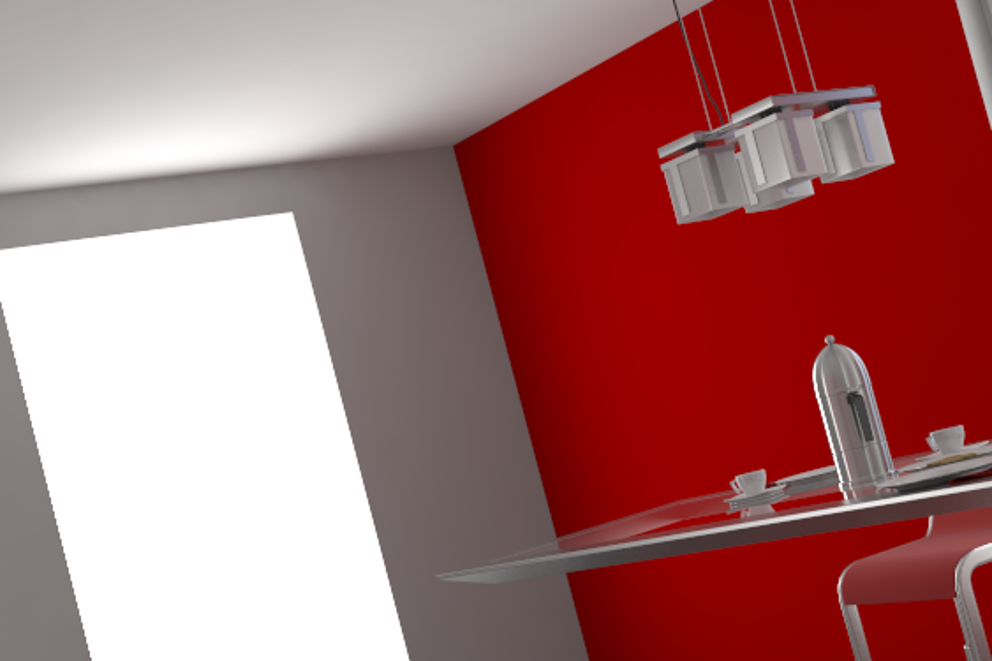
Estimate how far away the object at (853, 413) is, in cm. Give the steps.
Edges: (828, 335), (870, 486)
True size ≈ 29.7 cm
Apparent size = √((870 − 828)² + (486 − 335)²) = 157 px
Focal length ≈ 1560 px
Depth = focal length × true size ÷ apparent size = 1560 × 29.7 ÷ 157 = 295.1 cm
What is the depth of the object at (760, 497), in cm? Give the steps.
Edges: (728, 506), (785, 490)
True size ≈ 12.6 cm
Apparent size = √((785 − 728)² + (506 − 490)²) = 59 px
Depth = focal length × true size ÷ apparent size = 1560 × 12.6 ÷ 59 = 333.2 cm
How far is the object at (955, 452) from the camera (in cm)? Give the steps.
Edges: (915, 459), (991, 446)
True size ≈ 15.9 cm
Apparent size = √((991 − 915)² + (459 − 446)²) = 77 px
Depth = focal length × true size ÷ apparent size = 1560 × 15.9 ÷ 77 = 322.1 cm
